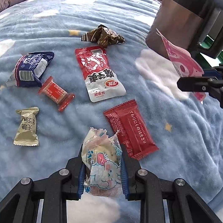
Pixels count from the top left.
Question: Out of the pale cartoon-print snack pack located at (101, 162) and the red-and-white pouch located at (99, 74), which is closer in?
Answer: The pale cartoon-print snack pack.

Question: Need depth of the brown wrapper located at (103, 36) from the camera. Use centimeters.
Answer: About 23.7 centimetres.

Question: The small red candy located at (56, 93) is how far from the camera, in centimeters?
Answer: About 19.2 centimetres.

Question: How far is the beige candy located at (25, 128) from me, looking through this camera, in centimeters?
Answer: About 15.5 centimetres.

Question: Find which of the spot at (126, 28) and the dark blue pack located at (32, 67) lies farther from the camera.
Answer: The spot at (126, 28).

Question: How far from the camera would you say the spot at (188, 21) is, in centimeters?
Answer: About 18.9 centimetres.

